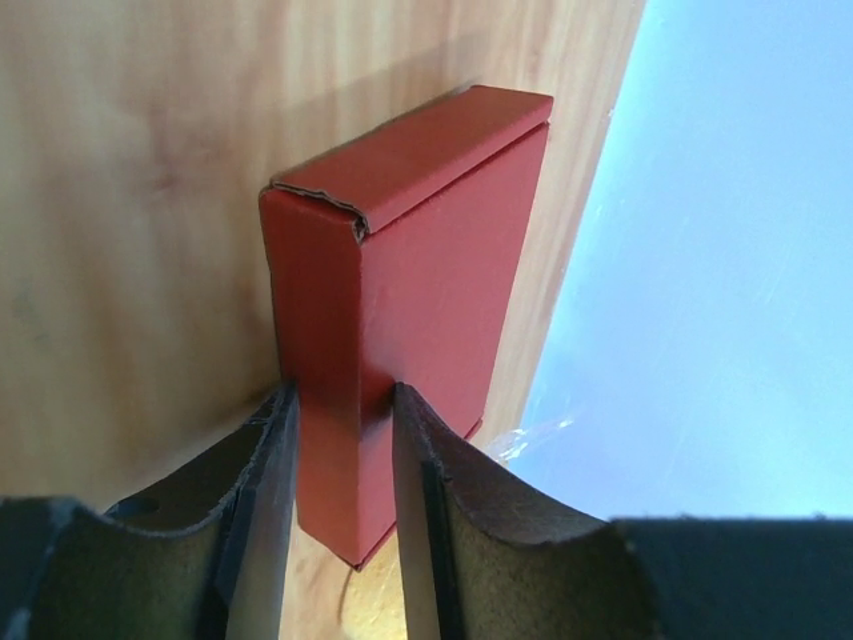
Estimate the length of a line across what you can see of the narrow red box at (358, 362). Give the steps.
True size ≈ 12.9 cm
Endpoints: (317, 539), (417, 110)
Apparent size = √((417 − 317)² + (539 − 110)²) = 441 px
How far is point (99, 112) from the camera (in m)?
0.084
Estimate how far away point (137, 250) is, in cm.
9.9
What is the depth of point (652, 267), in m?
0.361
